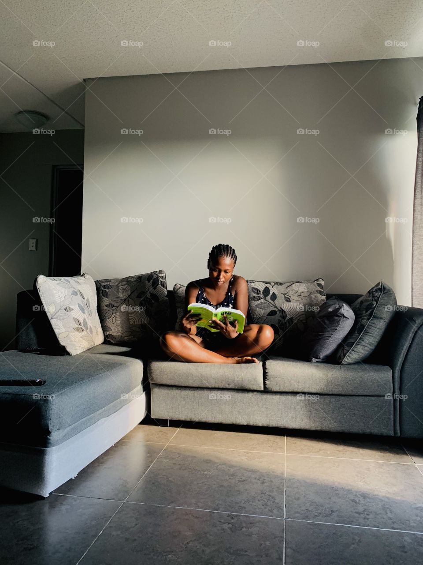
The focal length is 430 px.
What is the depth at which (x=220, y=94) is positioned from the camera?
3535mm

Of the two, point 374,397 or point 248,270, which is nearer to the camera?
point 374,397

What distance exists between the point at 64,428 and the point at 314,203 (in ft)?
8.14

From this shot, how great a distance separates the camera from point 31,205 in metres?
5.00

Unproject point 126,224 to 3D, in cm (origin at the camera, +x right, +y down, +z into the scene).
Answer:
(-72, -49, 366)

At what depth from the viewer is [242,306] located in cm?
285

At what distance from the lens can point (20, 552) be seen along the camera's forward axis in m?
1.31

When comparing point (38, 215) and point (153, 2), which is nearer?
point (153, 2)

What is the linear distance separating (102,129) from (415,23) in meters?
2.48

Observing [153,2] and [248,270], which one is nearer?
[153,2]

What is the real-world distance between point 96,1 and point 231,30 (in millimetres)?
904

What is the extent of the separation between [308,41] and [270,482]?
9.51 ft

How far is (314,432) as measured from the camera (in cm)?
254

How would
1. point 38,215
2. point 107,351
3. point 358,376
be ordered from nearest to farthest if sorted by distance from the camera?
point 358,376, point 107,351, point 38,215

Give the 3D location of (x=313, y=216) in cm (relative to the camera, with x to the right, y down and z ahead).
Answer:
(80, -52, 337)

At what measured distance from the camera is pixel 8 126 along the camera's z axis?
4.85 m

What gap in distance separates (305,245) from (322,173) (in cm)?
57

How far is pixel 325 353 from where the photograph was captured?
2.46 metres

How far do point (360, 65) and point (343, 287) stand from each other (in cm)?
172

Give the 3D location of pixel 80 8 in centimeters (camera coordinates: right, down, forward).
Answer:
(-84, -176, 277)

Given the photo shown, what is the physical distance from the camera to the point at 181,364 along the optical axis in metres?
2.53

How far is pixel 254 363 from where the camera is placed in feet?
8.08

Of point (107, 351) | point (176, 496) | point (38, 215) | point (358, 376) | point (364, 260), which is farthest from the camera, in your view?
point (38, 215)
